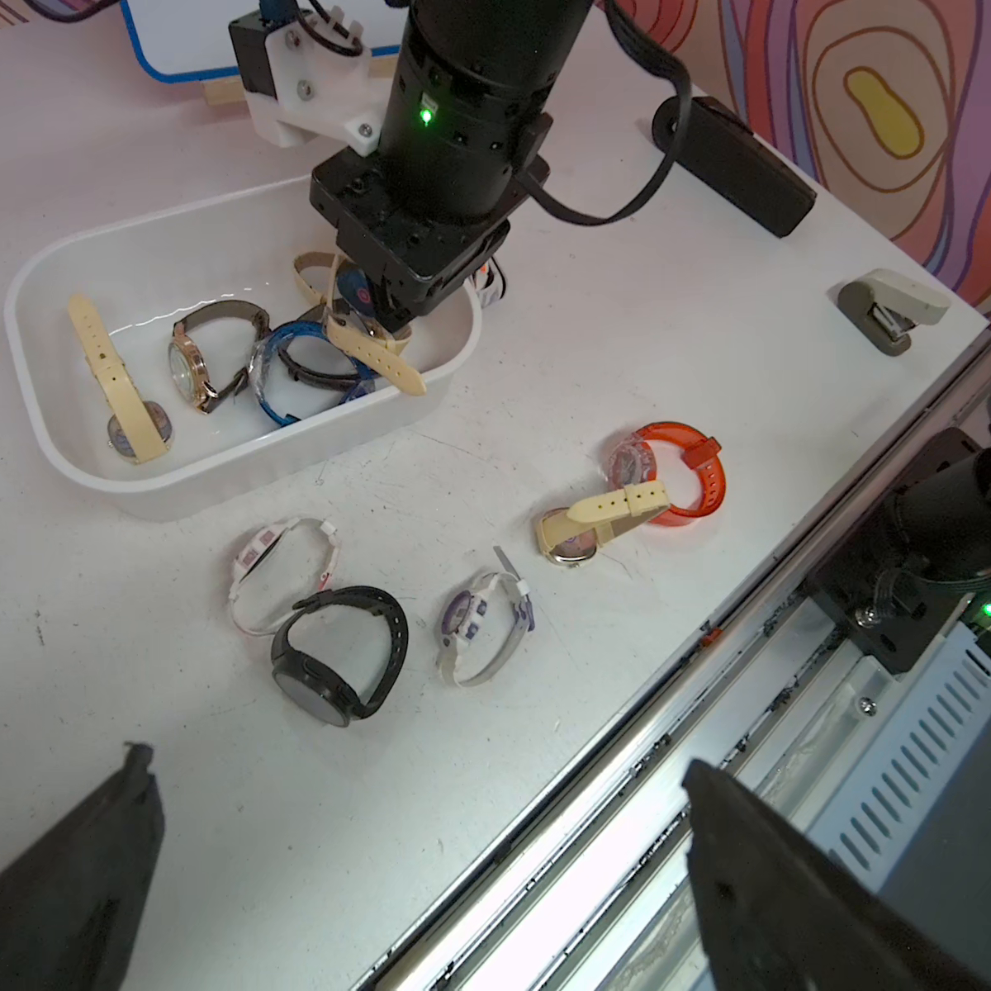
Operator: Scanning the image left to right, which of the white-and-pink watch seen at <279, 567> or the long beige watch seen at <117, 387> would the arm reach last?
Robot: the white-and-pink watch
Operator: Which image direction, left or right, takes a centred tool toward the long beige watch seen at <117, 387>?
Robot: left
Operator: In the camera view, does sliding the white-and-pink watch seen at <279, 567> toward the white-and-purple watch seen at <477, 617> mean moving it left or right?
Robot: right
